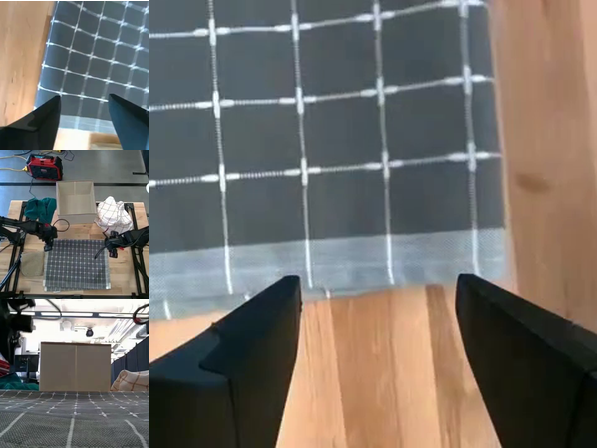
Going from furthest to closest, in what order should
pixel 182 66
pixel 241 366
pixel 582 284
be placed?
pixel 582 284
pixel 182 66
pixel 241 366

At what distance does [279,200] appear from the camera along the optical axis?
0.17 meters

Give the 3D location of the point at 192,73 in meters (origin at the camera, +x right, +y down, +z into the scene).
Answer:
(-0.077, -0.064, 0.165)

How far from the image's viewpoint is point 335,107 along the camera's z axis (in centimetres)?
17.6

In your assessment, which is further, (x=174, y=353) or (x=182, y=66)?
(x=182, y=66)

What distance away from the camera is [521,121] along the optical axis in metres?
0.19

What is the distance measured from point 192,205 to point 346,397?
0.11m

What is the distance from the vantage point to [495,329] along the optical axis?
3.34 inches

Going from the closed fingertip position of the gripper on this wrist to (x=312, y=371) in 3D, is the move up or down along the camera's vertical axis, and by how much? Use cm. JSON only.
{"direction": "down", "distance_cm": 4.6}

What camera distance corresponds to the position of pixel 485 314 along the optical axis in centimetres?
8.9

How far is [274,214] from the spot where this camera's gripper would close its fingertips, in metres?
0.08

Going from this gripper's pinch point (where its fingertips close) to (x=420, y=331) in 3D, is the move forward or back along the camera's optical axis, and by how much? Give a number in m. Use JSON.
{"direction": "forward", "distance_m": 0.074}

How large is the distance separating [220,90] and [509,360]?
0.497 ft

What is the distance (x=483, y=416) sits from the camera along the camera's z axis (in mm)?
190

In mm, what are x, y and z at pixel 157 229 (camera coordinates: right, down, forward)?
(-92, 2, 164)

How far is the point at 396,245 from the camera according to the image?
0.18 m

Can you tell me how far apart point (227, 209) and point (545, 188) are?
0.14 metres

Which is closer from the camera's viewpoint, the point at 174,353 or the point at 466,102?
the point at 174,353

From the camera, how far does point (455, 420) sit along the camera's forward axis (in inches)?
7.38

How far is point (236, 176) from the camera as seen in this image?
169mm

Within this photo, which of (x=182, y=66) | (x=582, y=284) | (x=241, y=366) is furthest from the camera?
(x=582, y=284)

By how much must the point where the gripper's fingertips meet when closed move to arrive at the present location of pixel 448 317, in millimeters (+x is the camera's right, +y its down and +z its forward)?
(31, 24, 76)

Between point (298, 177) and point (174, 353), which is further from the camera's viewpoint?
point (298, 177)

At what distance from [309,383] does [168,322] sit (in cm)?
6.7

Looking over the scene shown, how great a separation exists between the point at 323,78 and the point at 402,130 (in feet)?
0.14

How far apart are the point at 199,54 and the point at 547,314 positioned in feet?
0.54

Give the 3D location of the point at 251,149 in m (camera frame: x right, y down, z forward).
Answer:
(-0.052, -0.032, 0.170)
